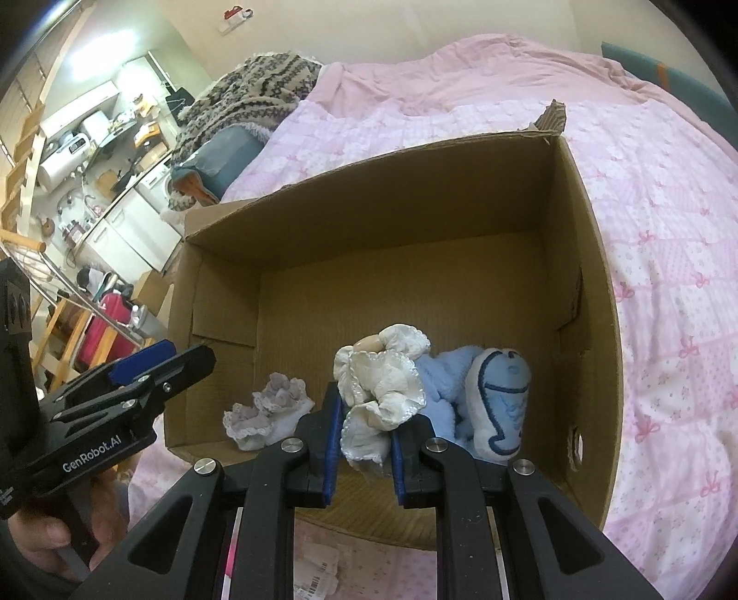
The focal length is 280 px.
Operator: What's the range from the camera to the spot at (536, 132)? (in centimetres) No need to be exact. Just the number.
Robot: 10
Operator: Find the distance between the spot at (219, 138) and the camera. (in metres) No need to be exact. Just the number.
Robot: 0.47
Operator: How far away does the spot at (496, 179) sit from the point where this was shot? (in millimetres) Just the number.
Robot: 135
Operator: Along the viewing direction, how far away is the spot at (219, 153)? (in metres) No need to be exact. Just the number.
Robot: 0.46
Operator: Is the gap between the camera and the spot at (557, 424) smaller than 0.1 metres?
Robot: no
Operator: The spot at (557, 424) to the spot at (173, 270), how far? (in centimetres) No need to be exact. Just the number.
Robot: 264
